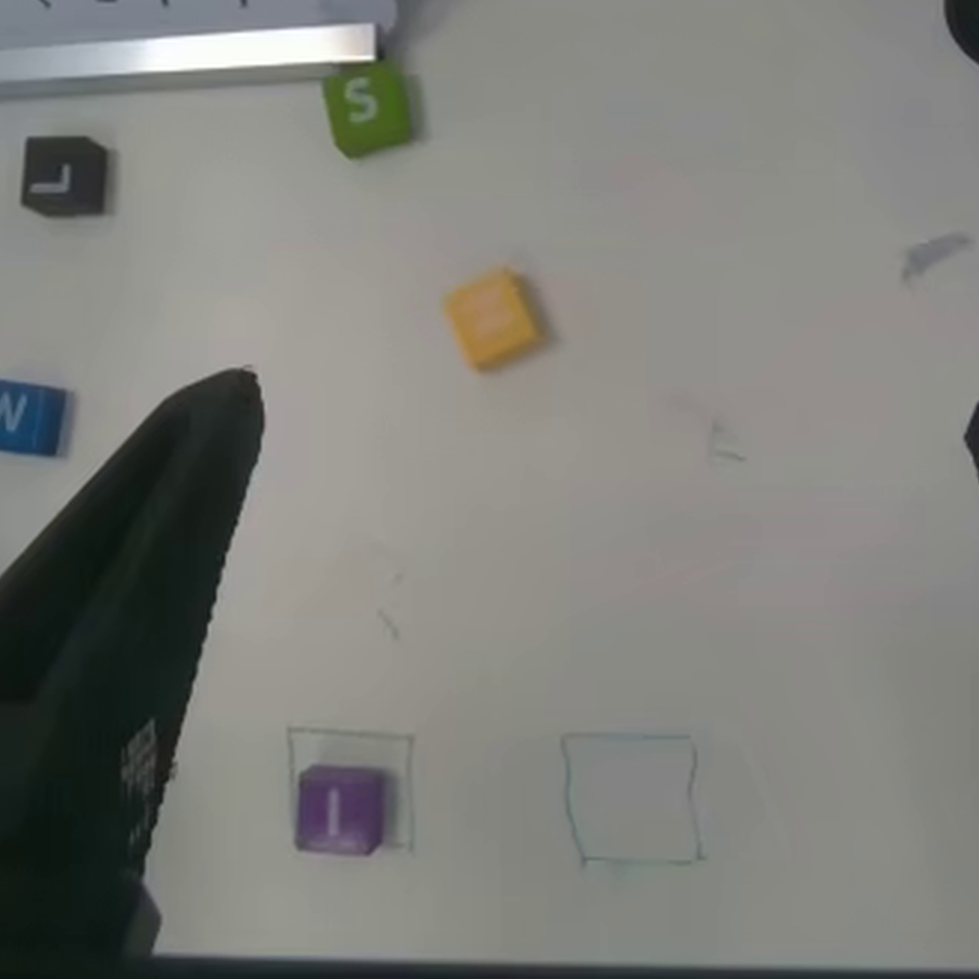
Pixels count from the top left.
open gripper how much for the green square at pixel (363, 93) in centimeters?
3.1 cm.
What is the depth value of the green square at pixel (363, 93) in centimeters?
38.1 cm.
